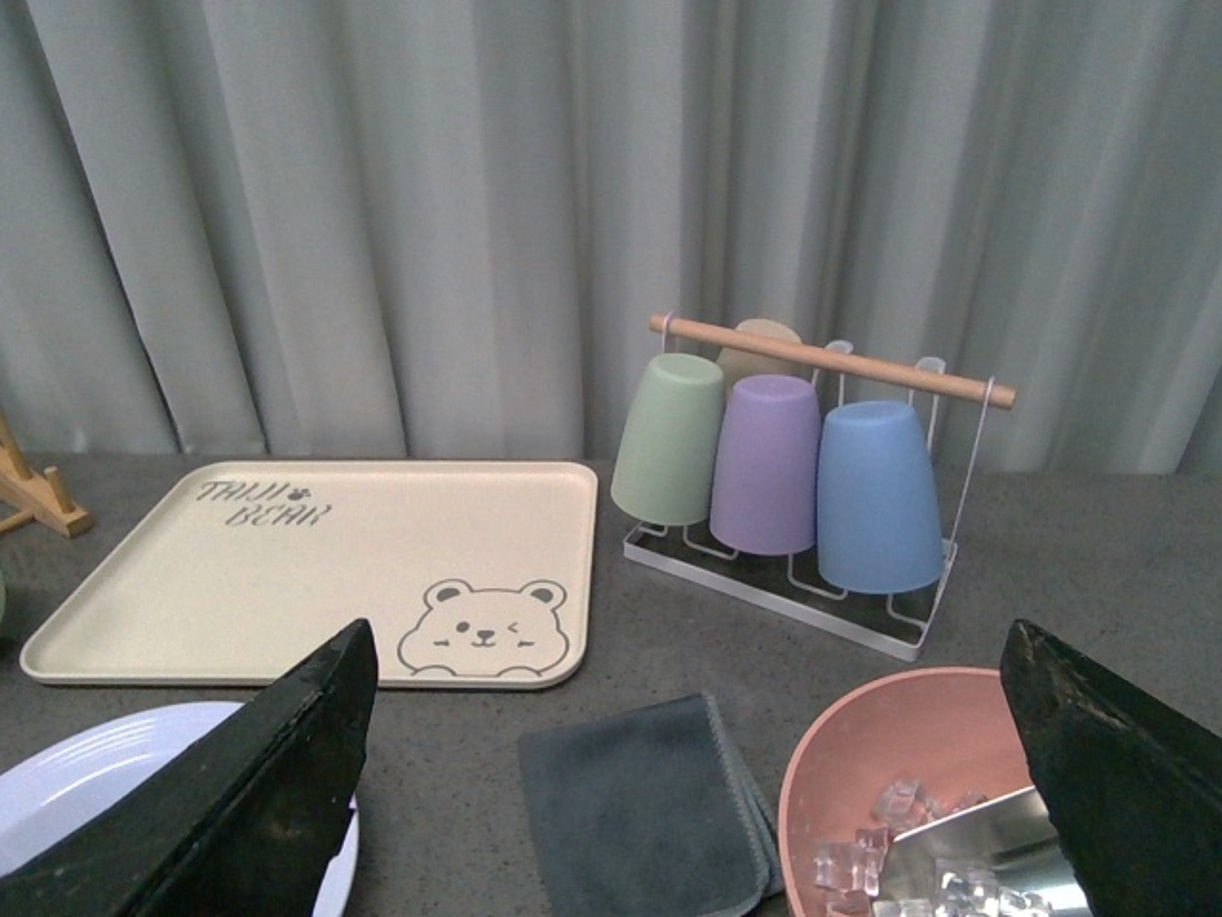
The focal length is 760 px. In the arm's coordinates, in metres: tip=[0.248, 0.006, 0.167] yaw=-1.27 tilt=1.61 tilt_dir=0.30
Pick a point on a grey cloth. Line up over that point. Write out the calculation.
Grey cloth: pixel (642, 812)
Going straight down, the gripper lands: below the picture
Error right in the picture: about -0.001 m
Error up in the picture: about 0.191 m
Picture right, in the arm's axes = (cos(yaw), sin(yaw)) = (cos(-1.27), sin(-1.27)) = (0.296, -0.955)
Picture up, in the arm's axes = (-sin(yaw), cos(yaw)) = (0.955, 0.296)
Move = error right * picture right + error up * picture up = -0.001 * (0.296, -0.955) + 0.191 * (0.955, 0.296) = (0.182, 0.057) m
New position = tip + move = (0.248, 0.006) + (0.182, 0.057) = (0.430, 0.063) m
Distance to move = sqrt(0.182^2 + 0.057^2) = 0.191 m
Lined up before the move (within 0.02 m)? 0.191 >= 0.02, so no
